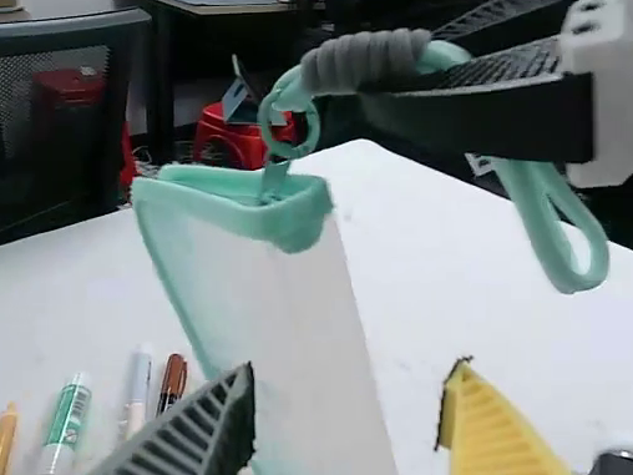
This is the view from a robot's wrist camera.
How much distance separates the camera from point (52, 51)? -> ~55.0 centimeters
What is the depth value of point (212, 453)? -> ~9.2 centimeters
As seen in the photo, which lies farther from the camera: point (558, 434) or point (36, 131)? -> point (36, 131)
